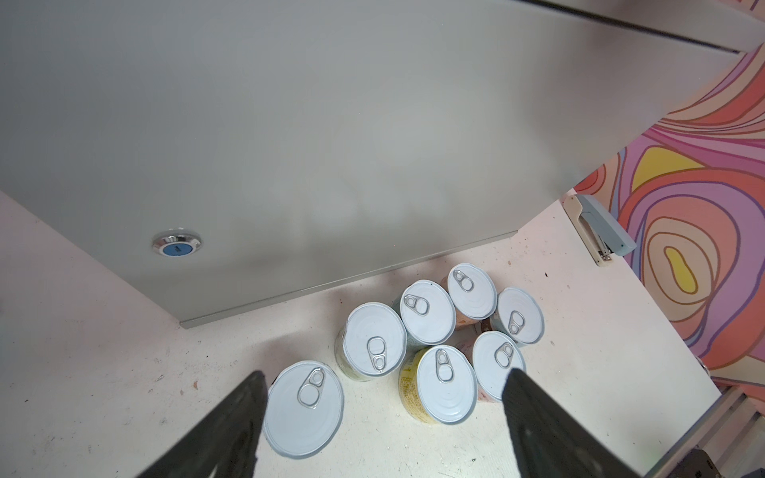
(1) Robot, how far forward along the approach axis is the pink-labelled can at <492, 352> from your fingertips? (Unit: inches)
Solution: The pink-labelled can at <492, 352>: 6.8 in.
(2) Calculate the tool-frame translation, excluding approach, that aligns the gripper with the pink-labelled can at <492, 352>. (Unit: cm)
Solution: Move 13.6 cm to the right and 18.3 cm down.
